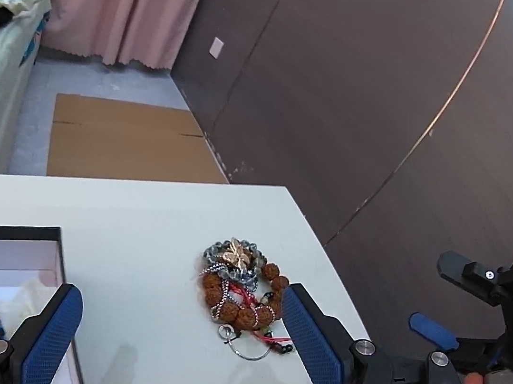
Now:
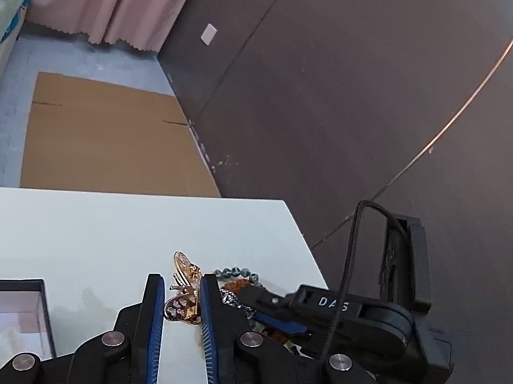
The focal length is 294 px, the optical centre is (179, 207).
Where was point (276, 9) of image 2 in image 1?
[276, 17]
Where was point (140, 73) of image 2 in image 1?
[155, 91]
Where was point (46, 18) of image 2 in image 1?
[60, 43]
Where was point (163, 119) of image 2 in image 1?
[179, 132]
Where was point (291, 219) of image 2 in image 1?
[292, 203]
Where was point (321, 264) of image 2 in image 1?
[336, 258]
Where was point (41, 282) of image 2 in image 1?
[58, 229]
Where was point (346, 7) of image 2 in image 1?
[339, 7]
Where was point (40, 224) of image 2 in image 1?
[61, 203]
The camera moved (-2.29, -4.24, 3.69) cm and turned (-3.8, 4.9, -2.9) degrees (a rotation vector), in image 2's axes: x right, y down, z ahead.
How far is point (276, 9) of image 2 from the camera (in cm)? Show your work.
Same point in image 1: (276, 17)
Lens distortion: too large to triangulate
Depth ~ 82.2 cm
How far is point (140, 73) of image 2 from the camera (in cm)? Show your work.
Same point in image 1: (155, 91)
Lens distortion: too large to triangulate
Depth ~ 141.7 cm
